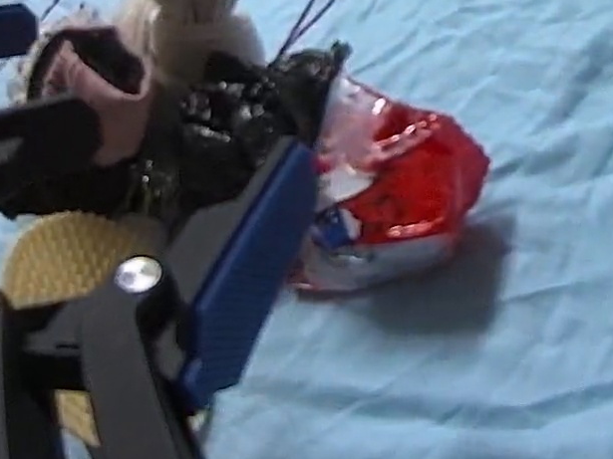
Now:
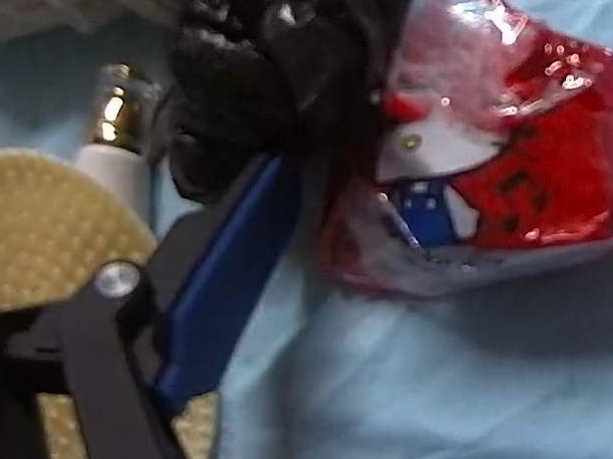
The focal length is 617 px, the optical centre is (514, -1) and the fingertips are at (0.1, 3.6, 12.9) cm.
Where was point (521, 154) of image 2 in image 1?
[385, 183]
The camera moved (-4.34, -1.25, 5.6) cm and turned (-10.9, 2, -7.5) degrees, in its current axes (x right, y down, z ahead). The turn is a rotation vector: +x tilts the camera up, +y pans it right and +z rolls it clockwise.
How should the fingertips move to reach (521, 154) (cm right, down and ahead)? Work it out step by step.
Match in image 1: (385, 183)
Lens distortion: small
Without the rotation = (385, 183) rotated by (10.9, -2, 7.5) degrees = (352, 43)
Parallax in x = 352 - 521 = -169 px
Pixels from centre = 352 - 514 = -162 px
Depth = (focal length * move right - pixels from centre * move ahead) / parallax = (617 * (-4.34) - (-162) * 5.6) / (-169) = (-2677.78 - (-907.2)) / (-169) = -1770.58 / (-169) = 10.5 cm
Right of the camera = (x - centre x) * depth / focal length = (521 - 514) * 10.5 / 617 = 0.1 cm
Down from the camera = (y - centre y) * depth / focal length = (154 - (-1)) * 10.5 / 617 = 2.6 cm
From the fingertips = (right, down, depth) - fingertips = (0.1, 2.6, 10.5) - (0.1, 3.6, 12.9) = (0.0, -1.0, -2.4) cm
Between the fingers? maybe
